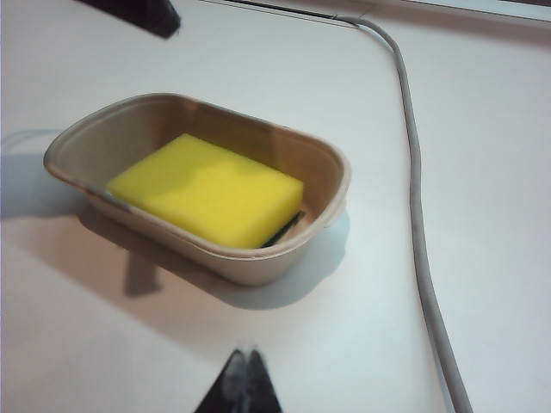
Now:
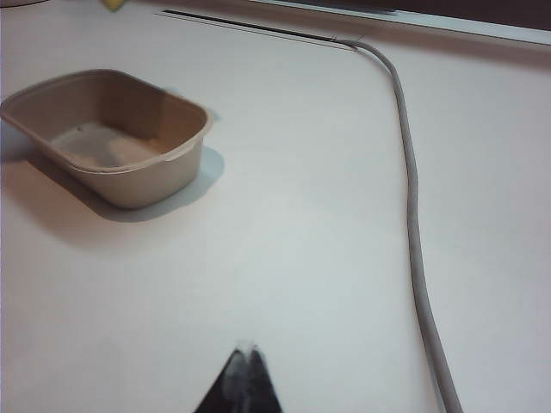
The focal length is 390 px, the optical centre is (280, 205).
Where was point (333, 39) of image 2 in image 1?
[334, 16]
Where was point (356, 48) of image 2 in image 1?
[358, 26]
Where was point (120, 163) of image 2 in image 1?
hidden
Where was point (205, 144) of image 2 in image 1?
hidden
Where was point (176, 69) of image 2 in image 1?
[175, 48]
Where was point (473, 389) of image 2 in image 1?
[474, 362]
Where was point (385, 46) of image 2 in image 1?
[386, 24]
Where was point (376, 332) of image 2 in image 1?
[380, 309]
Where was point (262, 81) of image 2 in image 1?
[262, 60]
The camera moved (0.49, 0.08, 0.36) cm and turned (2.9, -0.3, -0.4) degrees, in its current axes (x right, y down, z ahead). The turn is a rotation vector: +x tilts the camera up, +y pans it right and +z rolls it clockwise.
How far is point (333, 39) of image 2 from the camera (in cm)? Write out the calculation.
Match in image 1: (334, 16)
Lens distortion: small
Corrected for the turn = (334, 16) rotated by (-2.9, 0.3, 0.4) degrees = (336, 40)
Disparity in x = 336 - 333 = 3 px, too small to triangulate
Estimated depth ~ 58.7 cm
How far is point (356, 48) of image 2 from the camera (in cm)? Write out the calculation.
Match in image 1: (358, 26)
Lens distortion: small
Corrected for the turn = (358, 26) rotated by (-2.9, 0.3, 0.4) degrees = (360, 50)
Disparity in x = 360 - 356 = 4 px, too small to triangulate
Estimated depth ~ 55.7 cm
